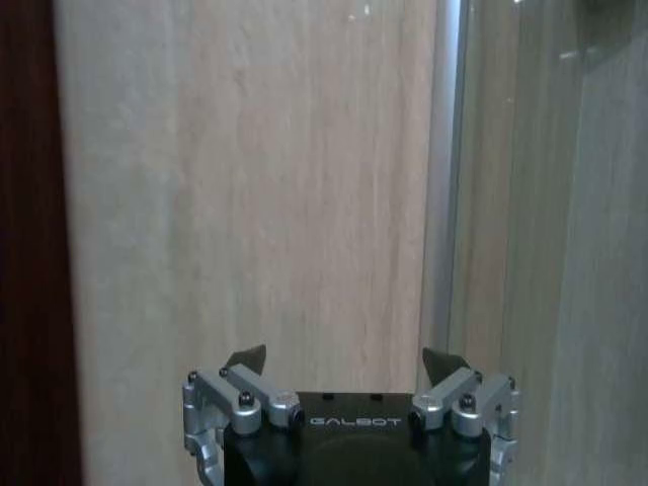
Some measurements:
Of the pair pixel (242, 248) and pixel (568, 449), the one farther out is pixel (568, 449).
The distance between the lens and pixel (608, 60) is 40.4 in.
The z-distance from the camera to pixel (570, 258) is 43.4 in.
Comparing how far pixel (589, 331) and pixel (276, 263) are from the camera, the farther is pixel (589, 331).
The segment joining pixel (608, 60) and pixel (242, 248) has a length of 49.5 in.
